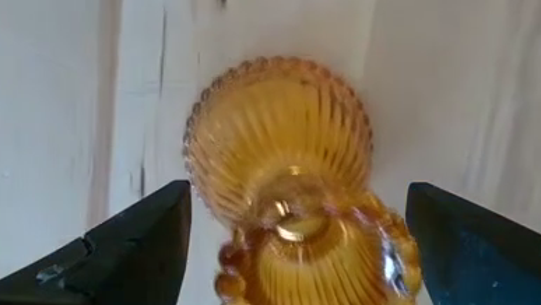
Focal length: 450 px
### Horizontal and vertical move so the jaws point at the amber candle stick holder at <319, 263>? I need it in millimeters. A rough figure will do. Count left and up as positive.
(-2, -4)

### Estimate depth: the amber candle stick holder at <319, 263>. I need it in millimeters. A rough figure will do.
96

